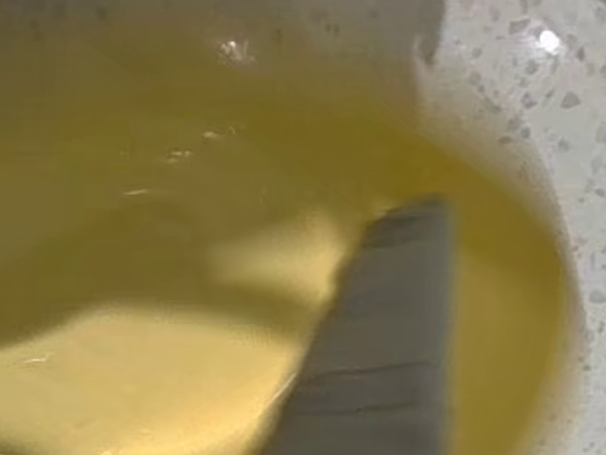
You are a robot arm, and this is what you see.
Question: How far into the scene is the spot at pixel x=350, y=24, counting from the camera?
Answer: 20.1 cm

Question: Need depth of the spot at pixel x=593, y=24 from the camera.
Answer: 21.5 cm

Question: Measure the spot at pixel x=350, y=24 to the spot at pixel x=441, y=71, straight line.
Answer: 2.3 cm

